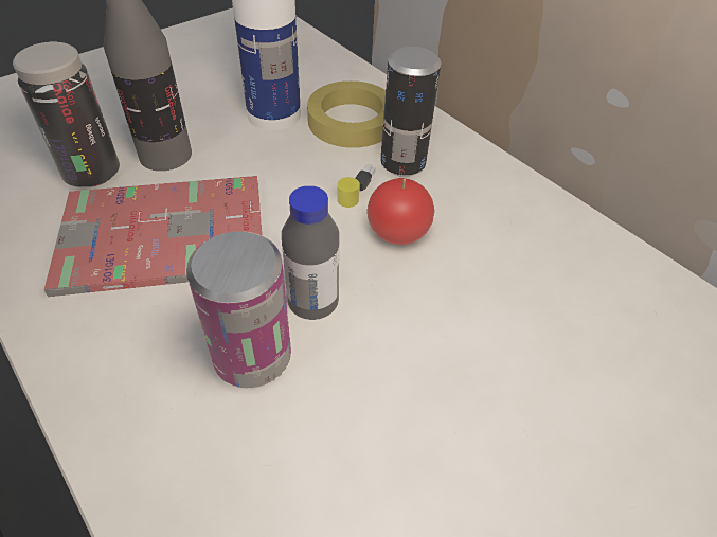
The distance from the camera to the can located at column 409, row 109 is 0.579 m.
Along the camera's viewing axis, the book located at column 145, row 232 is 0.566 m out.
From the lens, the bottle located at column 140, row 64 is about 0.546 m away.
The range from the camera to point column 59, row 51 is 0.537 m.
